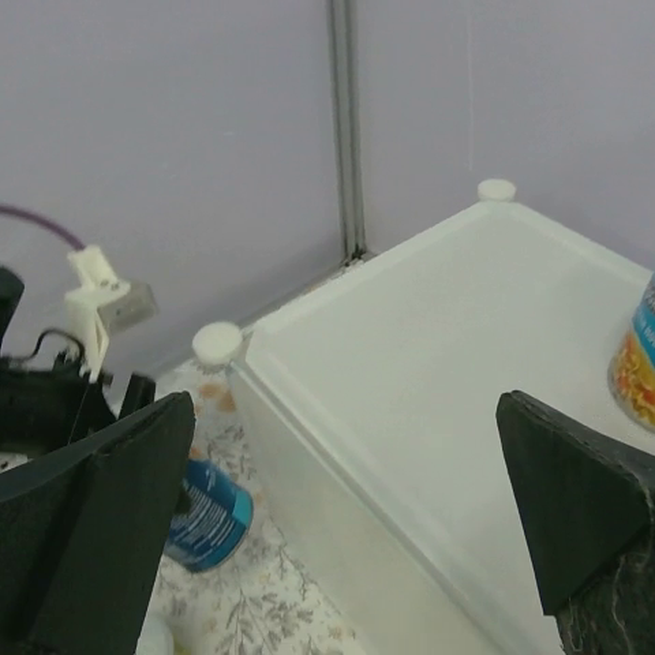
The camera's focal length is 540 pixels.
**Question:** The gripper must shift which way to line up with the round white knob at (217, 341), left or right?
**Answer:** It's left for the round white knob at (217, 341).

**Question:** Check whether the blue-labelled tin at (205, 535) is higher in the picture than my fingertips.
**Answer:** No.

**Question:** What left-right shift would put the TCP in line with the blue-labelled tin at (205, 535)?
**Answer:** 0.117m to the left, more or less.

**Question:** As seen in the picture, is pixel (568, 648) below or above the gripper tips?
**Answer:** Pixel (568, 648) appears below the gripper tips in the picture.

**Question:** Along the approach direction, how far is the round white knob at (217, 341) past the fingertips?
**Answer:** I'd say 0.158m.

